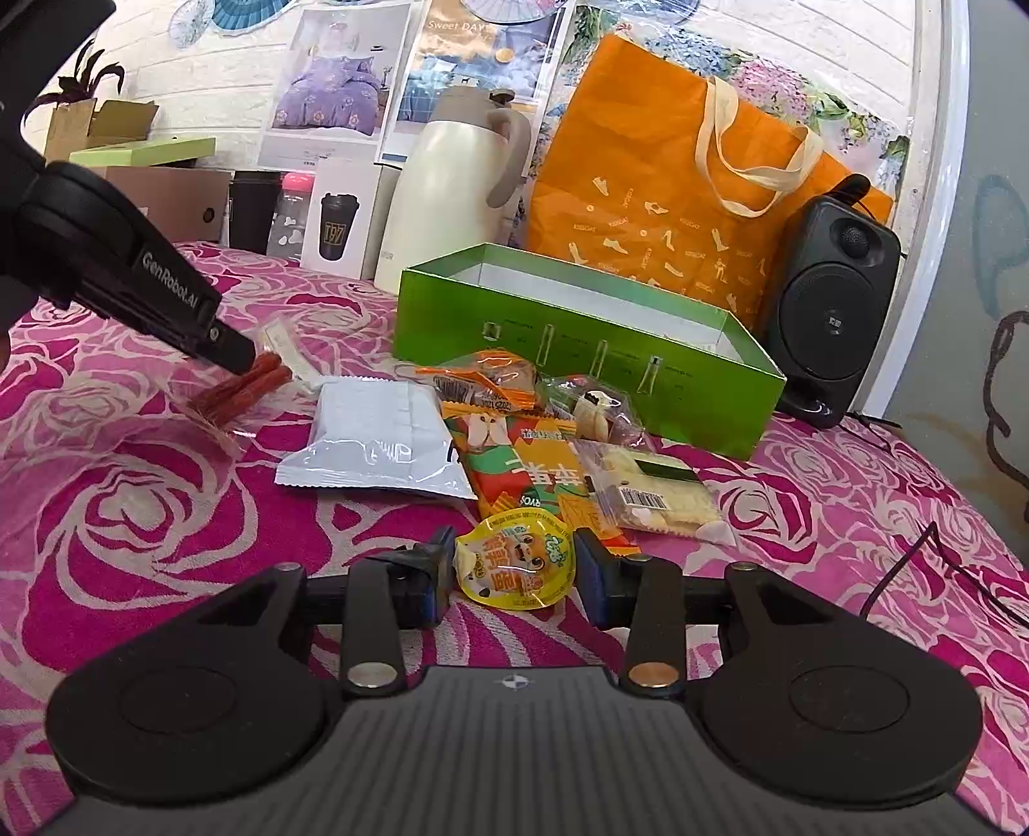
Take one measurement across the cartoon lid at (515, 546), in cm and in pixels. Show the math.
True span ≈ 3.0 cm
Edges: (515, 508), (515, 610)
Span in the image = 610 - 508 = 102 px
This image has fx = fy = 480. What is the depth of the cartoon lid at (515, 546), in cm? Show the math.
Distance = focal length · true span / span in the image = 480 · 3.0 / 102 = 14.1 cm
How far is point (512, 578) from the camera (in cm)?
13.3
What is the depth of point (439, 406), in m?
0.232
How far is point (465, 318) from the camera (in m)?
0.321
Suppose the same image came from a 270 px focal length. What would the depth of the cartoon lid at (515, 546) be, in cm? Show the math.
Distance = focal length · true span / span in the image = 270 · 3.0 / 102 = 7.9 cm
